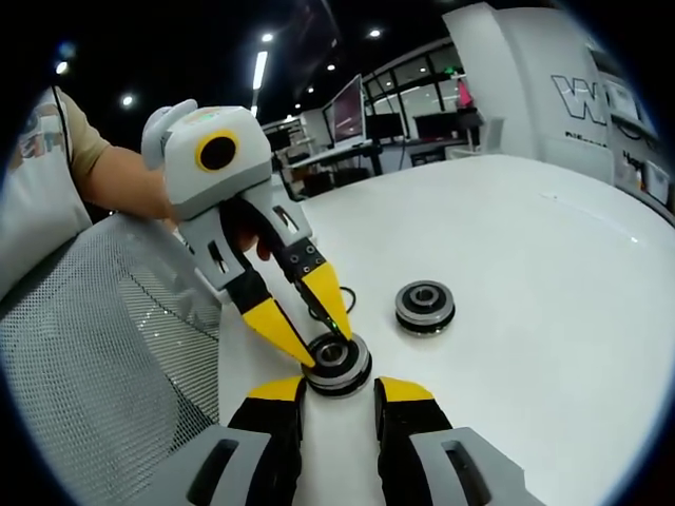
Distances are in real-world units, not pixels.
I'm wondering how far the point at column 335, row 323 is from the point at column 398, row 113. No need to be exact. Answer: 2.71 m.
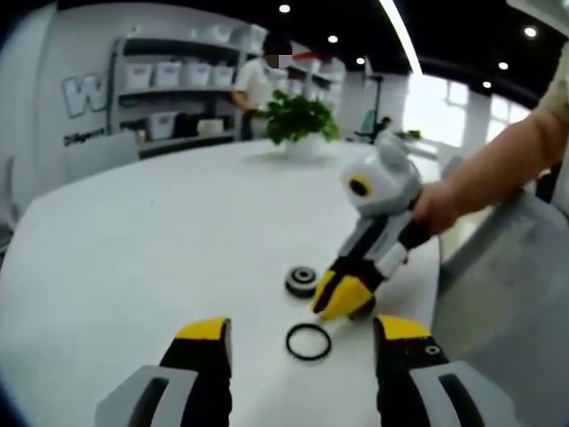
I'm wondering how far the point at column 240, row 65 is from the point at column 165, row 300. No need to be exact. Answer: 2.57 m.
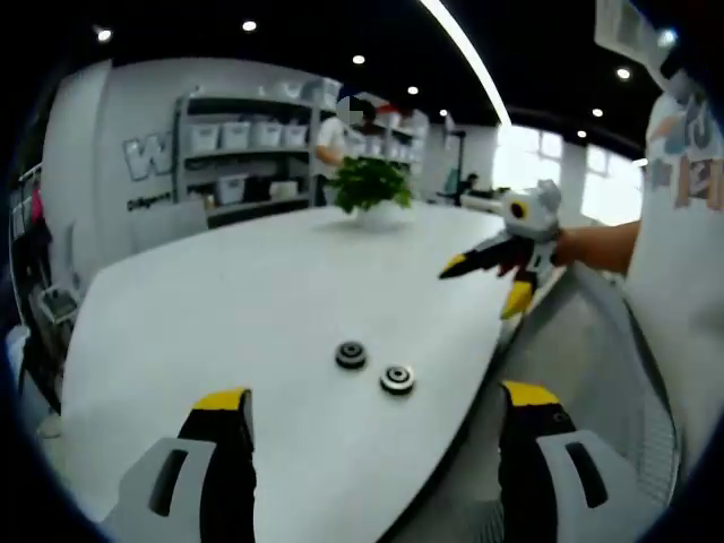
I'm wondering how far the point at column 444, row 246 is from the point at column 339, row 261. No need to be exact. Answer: 0.39 m.
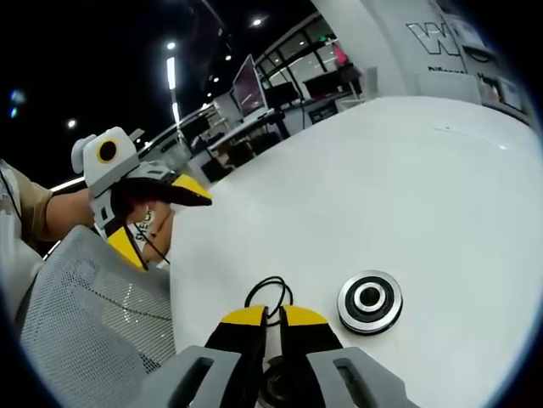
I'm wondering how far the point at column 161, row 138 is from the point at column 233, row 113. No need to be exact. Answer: 1.95 m.
